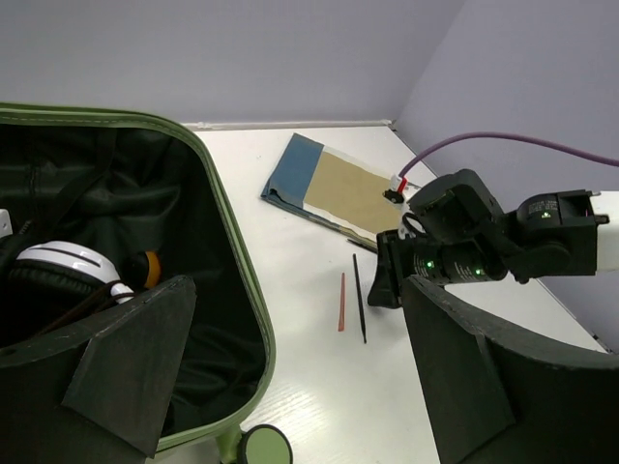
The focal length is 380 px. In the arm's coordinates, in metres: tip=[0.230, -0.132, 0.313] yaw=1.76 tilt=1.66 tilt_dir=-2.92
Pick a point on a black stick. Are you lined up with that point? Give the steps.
Black stick: pixel (362, 316)
Spot straight below the gripper: (218, 436)
Error right in the image ≈ 0.188 m
Error up in the image ≈ 0.209 m
Image right, in the arm's axes = (cos(yaw), sin(yaw)) = (cos(1.76), sin(1.76)) = (-0.188, 0.982)
Image up, in the arm's axes = (-sin(yaw), cos(yaw)) = (-0.982, -0.188)
Move = error right × image right + error up × image up = 0.188 × (-0.188, 0.982) + 0.209 × (-0.982, -0.188) = (-0.241, 0.145) m
Target = tip + move = (0.230, -0.132) + (-0.241, 0.145) = (-0.011, 0.013) m
Distance to move = √((-0.241)² + 0.145²) = 0.281 m
Lined up (within 0.02 m)? 0.281 ≥ 0.02, so no
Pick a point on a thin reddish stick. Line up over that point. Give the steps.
Thin reddish stick: pixel (342, 295)
Spot straight below the gripper: (218, 436)
Error right in the image ≈ 0.160 m
Error up in the image ≈ 0.240 m
Image right, in the arm's axes = (cos(yaw), sin(yaw)) = (cos(1.76), sin(1.76)) = (-0.188, 0.982)
Image up, in the arm's axes = (-sin(yaw), cos(yaw)) = (-0.982, -0.188)
Move = error right × image right + error up × image up = 0.160 × (-0.188, 0.982) + 0.240 × (-0.982, -0.188) = (-0.266, 0.112) m
Target = tip + move = (0.230, -0.132) + (-0.266, 0.112) = (-0.036, -0.020) m
Distance to move = √((-0.266)² + 0.112²) = 0.289 m
Lined up to begin with (within 0.02 m)? 0.289 ≥ 0.02, so no
